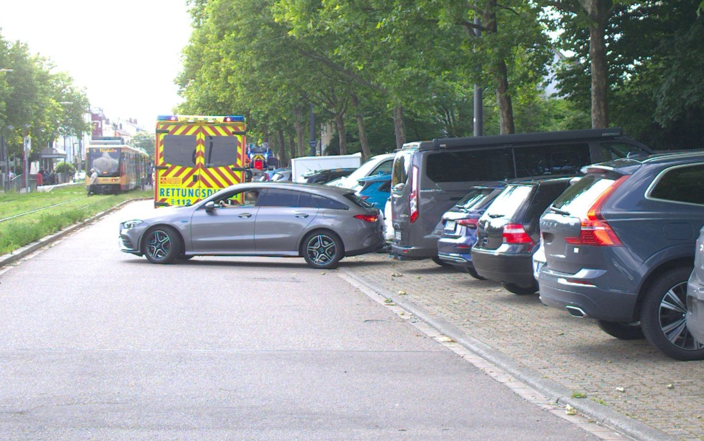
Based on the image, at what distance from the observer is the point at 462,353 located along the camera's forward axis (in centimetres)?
1385

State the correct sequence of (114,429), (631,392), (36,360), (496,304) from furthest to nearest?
1. (496,304)
2. (36,360)
3. (631,392)
4. (114,429)

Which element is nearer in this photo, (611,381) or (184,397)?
(184,397)

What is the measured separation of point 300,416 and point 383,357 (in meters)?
3.32

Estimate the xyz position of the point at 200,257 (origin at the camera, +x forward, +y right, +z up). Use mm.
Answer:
(27952, -2738, -663)

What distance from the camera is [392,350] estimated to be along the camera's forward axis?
45.9 ft

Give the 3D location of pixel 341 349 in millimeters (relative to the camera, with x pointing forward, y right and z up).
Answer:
(13896, -92, -1152)

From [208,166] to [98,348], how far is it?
76.4 feet

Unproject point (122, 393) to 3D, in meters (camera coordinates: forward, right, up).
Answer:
(10.81, -1.60, -1.20)

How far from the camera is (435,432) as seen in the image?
952 centimetres

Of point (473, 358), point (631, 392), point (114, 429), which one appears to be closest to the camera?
point (114, 429)

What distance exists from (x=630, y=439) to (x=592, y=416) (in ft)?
2.73

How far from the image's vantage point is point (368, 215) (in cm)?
2599

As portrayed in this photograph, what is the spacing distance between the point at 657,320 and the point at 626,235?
0.70 meters

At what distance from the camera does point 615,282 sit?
12.2 metres

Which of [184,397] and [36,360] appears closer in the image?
[184,397]

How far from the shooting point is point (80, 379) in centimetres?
1158

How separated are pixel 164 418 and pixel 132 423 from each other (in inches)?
10.0

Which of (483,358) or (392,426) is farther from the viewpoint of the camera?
(483,358)

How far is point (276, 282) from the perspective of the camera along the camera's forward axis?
73.3 ft

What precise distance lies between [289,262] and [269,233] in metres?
1.29

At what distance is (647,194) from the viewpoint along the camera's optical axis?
12276mm

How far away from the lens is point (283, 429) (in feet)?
31.1
